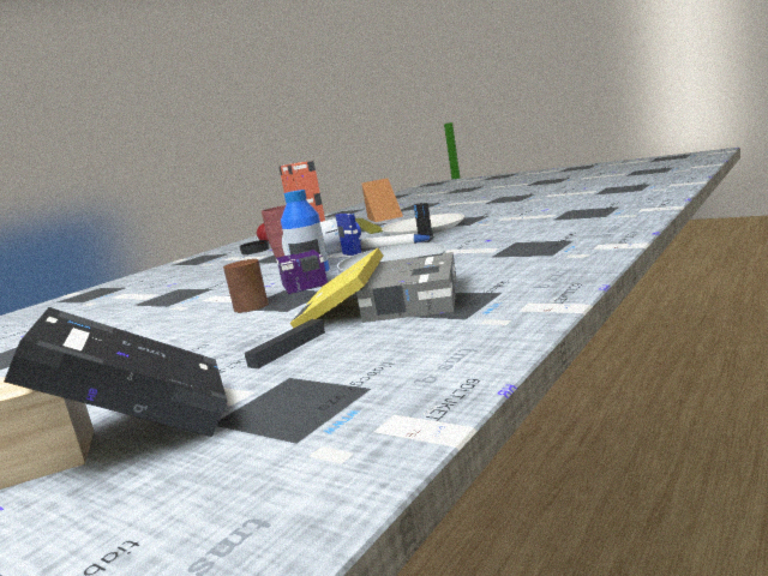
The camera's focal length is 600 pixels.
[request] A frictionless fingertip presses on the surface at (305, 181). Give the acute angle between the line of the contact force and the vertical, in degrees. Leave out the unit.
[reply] 89
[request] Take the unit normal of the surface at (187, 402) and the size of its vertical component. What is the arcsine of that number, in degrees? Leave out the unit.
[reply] 0
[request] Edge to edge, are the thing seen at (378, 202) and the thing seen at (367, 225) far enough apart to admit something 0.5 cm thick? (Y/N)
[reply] Y
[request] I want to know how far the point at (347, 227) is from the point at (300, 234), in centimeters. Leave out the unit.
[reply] 11.6
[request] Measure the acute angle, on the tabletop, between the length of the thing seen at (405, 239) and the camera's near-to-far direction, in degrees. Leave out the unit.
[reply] 67
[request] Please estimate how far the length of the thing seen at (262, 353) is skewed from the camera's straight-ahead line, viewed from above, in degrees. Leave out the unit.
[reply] 38
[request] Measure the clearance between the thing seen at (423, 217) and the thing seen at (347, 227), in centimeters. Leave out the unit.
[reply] 10.0
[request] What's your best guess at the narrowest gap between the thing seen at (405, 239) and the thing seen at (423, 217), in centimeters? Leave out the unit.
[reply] 0.7
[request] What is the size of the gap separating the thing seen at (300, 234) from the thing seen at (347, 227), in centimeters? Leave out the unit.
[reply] 6.2
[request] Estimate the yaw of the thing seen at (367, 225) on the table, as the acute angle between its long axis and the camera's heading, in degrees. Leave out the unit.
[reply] 11
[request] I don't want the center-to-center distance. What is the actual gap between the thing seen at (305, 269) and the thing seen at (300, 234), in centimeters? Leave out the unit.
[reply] 1.5
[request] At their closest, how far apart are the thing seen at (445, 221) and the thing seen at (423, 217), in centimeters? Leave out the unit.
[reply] 2.4
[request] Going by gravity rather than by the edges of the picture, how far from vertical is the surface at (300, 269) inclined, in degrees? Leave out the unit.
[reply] 0
